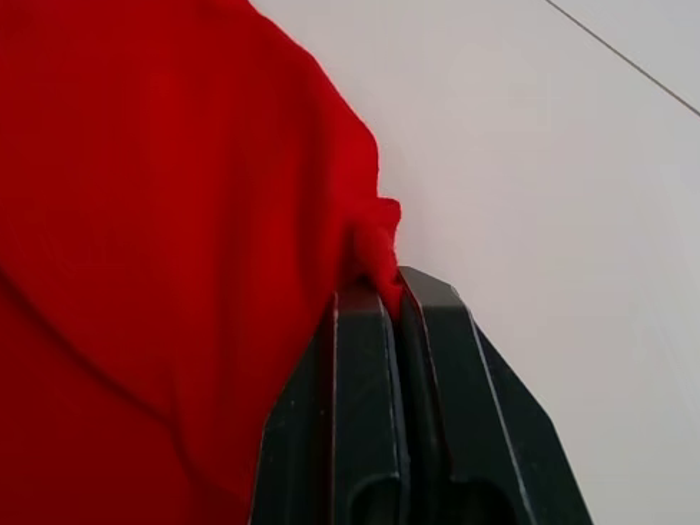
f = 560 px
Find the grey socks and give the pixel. I can't tell, because I don't see any grey socks.
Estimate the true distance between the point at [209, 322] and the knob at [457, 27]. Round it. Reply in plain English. The camera can't see the knob from here.
